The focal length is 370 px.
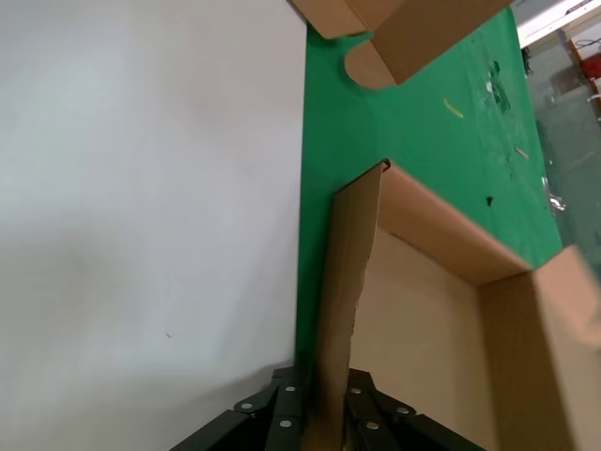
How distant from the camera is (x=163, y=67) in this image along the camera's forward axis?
0.184m

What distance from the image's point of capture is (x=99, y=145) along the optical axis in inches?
6.02

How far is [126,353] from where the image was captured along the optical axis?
140mm

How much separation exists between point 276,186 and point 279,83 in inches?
2.96

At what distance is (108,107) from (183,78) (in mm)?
46

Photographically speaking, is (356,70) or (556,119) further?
(556,119)

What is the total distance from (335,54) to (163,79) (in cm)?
16.9

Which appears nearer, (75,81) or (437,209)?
(75,81)

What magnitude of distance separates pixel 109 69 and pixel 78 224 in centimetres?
7.4

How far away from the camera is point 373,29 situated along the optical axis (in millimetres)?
306

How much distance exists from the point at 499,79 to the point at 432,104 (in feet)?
1.015

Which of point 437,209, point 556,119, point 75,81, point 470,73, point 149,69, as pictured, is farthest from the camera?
point 556,119

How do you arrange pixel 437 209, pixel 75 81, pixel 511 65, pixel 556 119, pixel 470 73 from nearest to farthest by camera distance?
pixel 75 81 < pixel 437 209 < pixel 470 73 < pixel 511 65 < pixel 556 119

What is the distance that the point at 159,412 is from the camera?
142mm

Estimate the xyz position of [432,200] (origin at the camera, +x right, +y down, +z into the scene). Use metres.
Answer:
(0.081, -0.017, 0.230)

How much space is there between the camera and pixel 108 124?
158 mm

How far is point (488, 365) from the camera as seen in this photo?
0.285 meters

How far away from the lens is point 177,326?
15.5cm

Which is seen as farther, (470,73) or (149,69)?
(470,73)

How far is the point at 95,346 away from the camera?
0.440ft

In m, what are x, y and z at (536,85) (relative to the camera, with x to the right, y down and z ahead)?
(2.714, -1.646, 4.217)

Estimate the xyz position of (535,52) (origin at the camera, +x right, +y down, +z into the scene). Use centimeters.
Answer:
(298.8, -225.3, 465.9)

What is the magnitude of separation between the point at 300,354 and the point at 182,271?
0.254ft
